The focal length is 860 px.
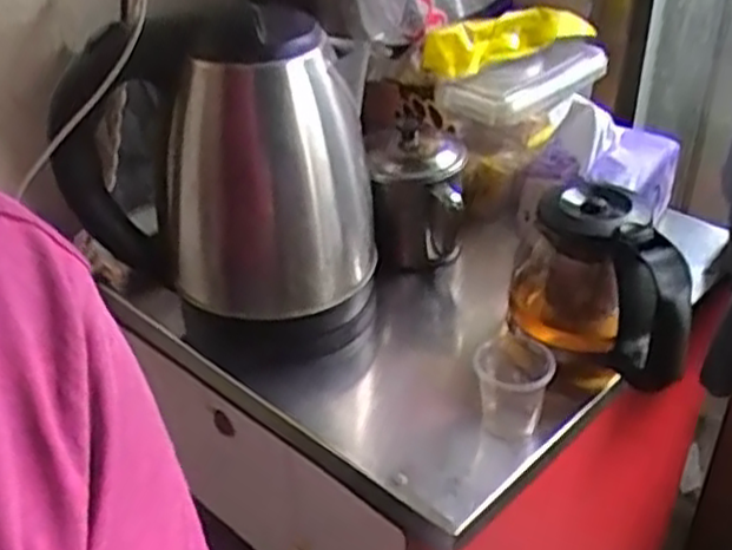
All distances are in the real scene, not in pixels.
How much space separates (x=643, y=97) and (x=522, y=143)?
354 millimetres

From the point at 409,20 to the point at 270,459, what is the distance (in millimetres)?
407

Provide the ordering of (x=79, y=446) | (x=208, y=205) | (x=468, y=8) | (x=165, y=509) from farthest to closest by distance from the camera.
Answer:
(x=468, y=8)
(x=208, y=205)
(x=165, y=509)
(x=79, y=446)

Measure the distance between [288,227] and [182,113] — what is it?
10.7 cm

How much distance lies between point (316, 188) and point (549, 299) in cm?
19.2

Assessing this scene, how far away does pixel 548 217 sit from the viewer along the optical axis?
63.4 cm

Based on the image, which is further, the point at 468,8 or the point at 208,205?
the point at 468,8

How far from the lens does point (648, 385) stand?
0.58 meters

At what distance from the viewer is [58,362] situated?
0.23 meters

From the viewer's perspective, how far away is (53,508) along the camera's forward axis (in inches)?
8.64

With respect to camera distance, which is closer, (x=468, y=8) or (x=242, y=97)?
(x=242, y=97)

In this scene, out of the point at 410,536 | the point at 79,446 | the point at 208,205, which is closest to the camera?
the point at 79,446

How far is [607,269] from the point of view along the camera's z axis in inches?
23.19

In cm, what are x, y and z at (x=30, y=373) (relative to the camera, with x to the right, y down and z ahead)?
(-8.7, 2.5, 22.4)

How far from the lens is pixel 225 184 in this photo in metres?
0.60

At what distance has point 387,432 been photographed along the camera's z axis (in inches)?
35.79

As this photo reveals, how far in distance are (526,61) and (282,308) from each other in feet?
1.27

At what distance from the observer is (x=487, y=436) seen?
59.4 centimetres

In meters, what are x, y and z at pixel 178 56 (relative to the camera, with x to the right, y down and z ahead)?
(-0.125, -0.146, 0.579)

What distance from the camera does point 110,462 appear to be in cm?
23.3

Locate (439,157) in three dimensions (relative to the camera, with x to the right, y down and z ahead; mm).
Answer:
(64, -103, 758)

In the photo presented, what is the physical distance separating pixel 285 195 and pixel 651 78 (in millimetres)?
614

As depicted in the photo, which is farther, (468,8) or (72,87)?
(468,8)
